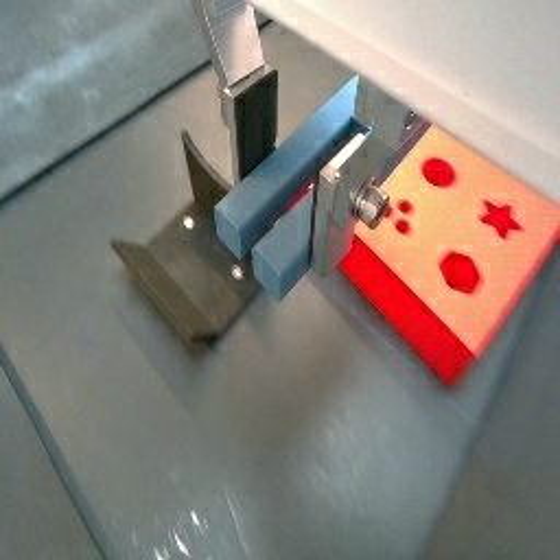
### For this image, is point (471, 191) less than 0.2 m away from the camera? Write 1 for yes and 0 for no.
0

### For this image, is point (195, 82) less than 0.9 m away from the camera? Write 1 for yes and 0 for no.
1

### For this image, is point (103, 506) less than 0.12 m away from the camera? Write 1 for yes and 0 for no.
0

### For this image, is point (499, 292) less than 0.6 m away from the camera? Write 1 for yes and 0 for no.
1

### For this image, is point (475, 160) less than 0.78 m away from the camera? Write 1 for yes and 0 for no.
1

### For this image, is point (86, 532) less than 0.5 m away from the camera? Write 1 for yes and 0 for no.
1

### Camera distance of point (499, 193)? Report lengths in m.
0.335 m

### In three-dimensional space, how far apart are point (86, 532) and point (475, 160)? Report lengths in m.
0.431 m

